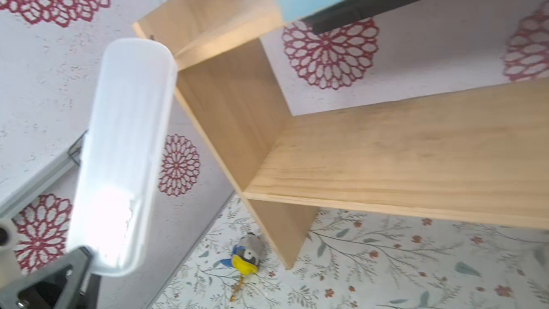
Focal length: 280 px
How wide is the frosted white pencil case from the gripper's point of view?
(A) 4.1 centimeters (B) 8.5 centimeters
(B) 8.5 centimeters
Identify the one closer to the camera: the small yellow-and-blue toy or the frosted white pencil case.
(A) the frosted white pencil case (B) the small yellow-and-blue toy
(A) the frosted white pencil case
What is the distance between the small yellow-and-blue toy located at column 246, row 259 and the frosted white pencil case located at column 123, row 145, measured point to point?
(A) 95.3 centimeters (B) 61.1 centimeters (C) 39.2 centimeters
(C) 39.2 centimeters
